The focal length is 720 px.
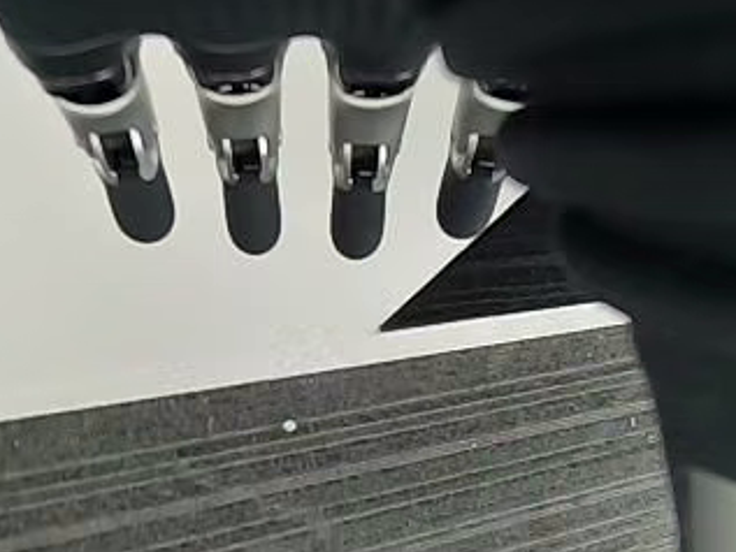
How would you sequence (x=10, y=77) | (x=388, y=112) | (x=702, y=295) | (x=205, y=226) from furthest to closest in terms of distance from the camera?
(x=205, y=226), (x=10, y=77), (x=388, y=112), (x=702, y=295)

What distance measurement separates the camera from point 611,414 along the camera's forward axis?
2.614 ft

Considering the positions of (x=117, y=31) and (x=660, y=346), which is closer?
(x=660, y=346)

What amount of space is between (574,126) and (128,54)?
80mm

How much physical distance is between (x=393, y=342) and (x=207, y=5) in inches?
23.00

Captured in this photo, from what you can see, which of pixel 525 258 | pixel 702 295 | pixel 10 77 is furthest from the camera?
pixel 525 258

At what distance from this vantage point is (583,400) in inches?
31.18

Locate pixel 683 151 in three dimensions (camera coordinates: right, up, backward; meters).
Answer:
(0.022, 0.008, -0.054)

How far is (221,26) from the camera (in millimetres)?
86

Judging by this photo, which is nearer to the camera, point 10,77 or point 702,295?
point 702,295

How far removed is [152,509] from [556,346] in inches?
18.33

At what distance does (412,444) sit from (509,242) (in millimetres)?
283

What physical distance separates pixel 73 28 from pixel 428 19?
4.4cm

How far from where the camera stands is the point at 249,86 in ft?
0.459

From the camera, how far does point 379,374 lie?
71.4 centimetres

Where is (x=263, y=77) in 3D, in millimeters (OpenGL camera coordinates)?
(-19, 35, -139)

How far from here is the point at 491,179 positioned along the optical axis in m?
0.165

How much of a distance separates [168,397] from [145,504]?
0.096m

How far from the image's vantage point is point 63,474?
1.882 feet

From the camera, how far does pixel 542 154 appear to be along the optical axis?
0.064 m

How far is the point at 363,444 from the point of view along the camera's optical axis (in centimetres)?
67.7

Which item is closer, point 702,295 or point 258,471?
point 702,295

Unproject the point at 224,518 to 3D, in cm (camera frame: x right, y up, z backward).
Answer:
(-12.7, -21.1, -60.3)
